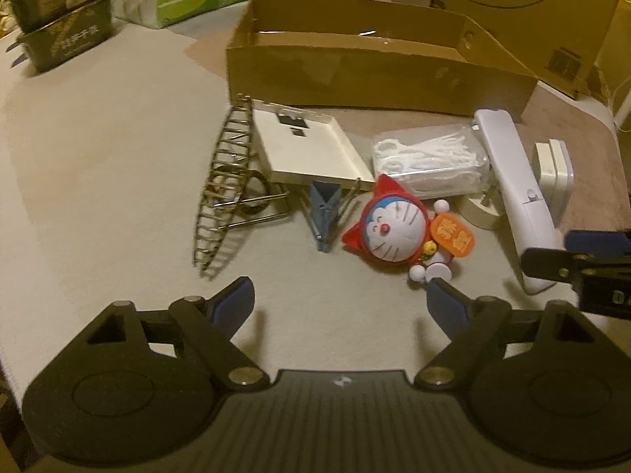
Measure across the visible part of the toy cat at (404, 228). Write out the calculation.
Actual size ≈ 6.6 cm
Edge pixels: (364, 210), (463, 256)
Apparent size = √((463 - 364)² + (256 - 210)²) = 109 px
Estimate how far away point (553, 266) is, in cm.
15.4
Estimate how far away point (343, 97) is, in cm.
30.3
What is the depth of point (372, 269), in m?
0.205
